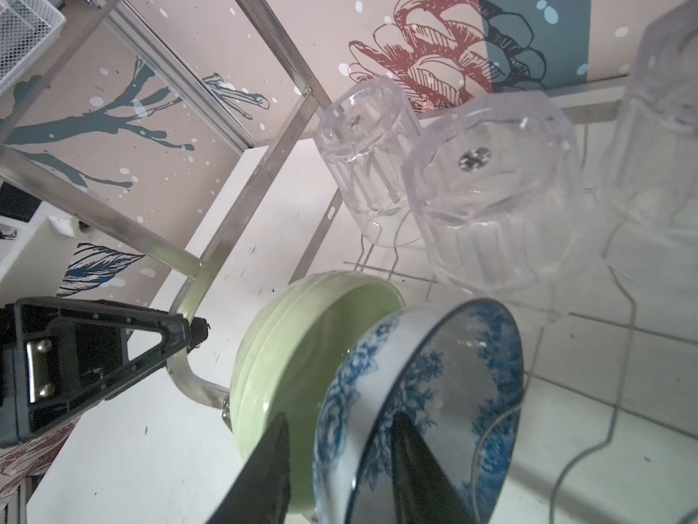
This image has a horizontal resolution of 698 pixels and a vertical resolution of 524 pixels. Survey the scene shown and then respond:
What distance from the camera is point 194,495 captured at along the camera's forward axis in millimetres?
300

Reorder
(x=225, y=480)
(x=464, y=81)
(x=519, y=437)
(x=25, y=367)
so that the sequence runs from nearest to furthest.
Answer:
1. (x=25, y=367)
2. (x=519, y=437)
3. (x=225, y=480)
4. (x=464, y=81)

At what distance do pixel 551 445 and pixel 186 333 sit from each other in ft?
0.744

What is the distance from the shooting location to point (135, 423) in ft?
1.348

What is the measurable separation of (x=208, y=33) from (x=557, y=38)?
1.638ft

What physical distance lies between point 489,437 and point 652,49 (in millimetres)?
166

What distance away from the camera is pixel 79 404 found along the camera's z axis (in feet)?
0.490

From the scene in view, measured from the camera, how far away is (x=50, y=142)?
1.548 feet

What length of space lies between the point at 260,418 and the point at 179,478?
1.006ft

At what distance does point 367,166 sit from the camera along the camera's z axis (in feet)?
0.644

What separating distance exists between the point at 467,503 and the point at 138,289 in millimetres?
674

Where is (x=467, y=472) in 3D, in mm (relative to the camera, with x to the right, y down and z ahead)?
(60, 99, 152)

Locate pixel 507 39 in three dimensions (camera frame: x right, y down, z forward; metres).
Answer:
(0.164, -0.215, 0.305)

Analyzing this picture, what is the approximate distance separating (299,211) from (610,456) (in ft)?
1.255

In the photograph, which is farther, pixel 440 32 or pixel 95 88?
pixel 95 88

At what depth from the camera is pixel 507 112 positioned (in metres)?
0.125

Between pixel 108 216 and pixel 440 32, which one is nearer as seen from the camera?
pixel 108 216

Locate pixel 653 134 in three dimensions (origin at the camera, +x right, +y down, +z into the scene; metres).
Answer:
(0.099, -0.039, 0.098)

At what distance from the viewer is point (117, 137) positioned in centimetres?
53.4

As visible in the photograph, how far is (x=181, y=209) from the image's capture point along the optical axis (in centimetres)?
63.4

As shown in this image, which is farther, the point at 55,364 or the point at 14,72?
the point at 14,72

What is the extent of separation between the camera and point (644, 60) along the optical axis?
10.4 centimetres

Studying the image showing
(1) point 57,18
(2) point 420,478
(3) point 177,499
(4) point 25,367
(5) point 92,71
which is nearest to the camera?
(2) point 420,478
